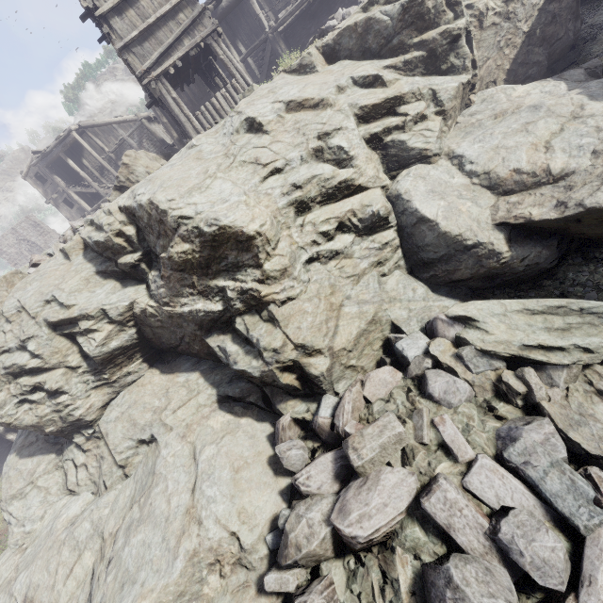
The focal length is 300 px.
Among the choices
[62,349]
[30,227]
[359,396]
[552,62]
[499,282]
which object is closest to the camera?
[359,396]

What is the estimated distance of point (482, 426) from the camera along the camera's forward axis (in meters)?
4.65

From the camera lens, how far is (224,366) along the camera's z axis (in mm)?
8203

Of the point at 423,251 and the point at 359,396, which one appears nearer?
the point at 359,396

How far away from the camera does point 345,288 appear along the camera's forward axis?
673 cm

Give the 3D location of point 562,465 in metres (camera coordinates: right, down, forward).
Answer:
(3.29, 2.07, 3.80)

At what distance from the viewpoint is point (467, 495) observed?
13.5 ft

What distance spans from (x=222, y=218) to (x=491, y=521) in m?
6.14

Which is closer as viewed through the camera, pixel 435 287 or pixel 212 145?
pixel 435 287

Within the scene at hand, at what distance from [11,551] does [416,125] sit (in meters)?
16.9

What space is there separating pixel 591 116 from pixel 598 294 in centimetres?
387

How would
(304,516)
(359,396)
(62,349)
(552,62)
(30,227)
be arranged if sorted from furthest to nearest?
(30,227)
(552,62)
(62,349)
(359,396)
(304,516)

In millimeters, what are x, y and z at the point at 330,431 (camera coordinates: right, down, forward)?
(547, 2484, 5738)

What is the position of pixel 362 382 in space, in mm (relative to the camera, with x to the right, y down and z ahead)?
(1229, 1648, 6098)

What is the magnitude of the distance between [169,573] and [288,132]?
361 inches

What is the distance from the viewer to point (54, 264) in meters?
8.60

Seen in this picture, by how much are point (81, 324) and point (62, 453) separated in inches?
196

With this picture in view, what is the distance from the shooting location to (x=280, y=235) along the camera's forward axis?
6.60m

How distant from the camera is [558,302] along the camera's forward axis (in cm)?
529

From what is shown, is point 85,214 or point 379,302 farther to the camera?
point 85,214

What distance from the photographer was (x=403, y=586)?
3896 mm

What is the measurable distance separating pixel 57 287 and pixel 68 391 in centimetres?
278

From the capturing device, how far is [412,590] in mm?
3859
